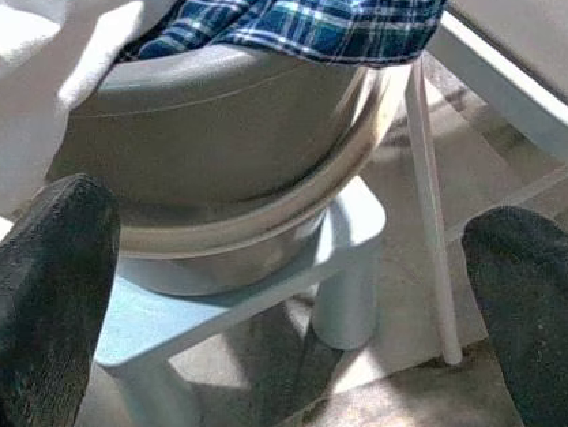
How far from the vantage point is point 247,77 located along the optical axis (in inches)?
7.85

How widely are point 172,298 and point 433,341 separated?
0.421m

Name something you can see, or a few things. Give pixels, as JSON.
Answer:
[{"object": "grey laundry basket", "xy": [209, 153]}]

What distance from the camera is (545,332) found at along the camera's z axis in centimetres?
8.1

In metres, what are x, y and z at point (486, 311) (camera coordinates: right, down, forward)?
(0.036, 0.017, 0.100)

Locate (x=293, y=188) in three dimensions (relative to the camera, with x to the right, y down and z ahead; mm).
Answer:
(5, -14, 325)

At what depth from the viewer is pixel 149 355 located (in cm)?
46.0

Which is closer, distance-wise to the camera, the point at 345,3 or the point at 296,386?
the point at 345,3

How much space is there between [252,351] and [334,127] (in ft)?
1.637

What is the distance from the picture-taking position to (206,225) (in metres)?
0.295

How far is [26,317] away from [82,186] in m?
0.035

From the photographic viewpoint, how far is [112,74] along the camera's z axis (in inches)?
7.54

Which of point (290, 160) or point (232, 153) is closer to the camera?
point (232, 153)

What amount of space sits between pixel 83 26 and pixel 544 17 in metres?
0.413

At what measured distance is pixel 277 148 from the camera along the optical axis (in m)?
0.281

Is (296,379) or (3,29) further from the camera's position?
(296,379)

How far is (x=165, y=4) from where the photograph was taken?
21.2 centimetres

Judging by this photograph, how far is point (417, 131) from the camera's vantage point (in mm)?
548
